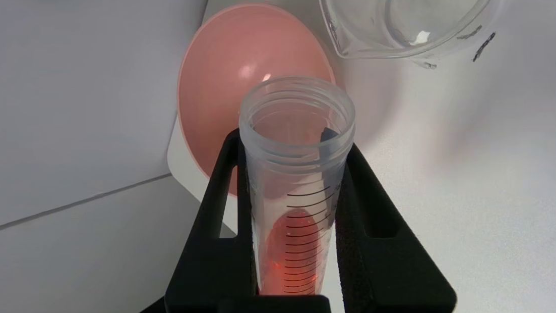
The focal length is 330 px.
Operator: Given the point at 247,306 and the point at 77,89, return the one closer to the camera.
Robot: The point at 247,306.
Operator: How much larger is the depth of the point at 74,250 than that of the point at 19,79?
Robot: 6.0 inches.
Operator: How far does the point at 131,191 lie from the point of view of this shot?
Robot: 16.2 inches.
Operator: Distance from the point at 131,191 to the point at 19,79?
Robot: 8.1 inches.
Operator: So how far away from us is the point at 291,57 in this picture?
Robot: 10.9 inches.
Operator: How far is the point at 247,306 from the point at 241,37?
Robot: 9.5 inches.
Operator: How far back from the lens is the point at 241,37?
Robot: 10.4 inches.
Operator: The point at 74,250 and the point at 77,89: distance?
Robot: 8.7 inches.
